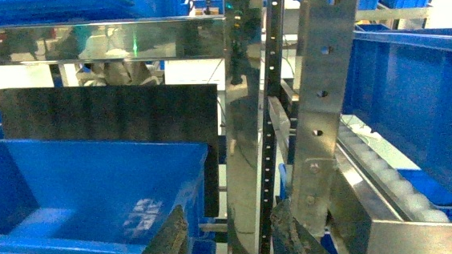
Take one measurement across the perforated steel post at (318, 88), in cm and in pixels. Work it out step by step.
True size ≈ 4.8 cm
Edge pixels: (300, 86), (344, 92)
Size in pixels = √((344 - 300)² + (92 - 86)²) = 44 px
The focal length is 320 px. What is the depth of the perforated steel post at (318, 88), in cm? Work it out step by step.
Distance = focal length · true size / size in pixels = 320 · 4.8 / 44 = 34.9 cm
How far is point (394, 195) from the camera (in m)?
0.353
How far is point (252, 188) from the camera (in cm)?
44.4
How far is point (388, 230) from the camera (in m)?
0.284
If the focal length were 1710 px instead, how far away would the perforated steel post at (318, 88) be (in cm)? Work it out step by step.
Distance = focal length · true size / size in pixels = 1710 · 4.8 / 44 = 186.5 cm
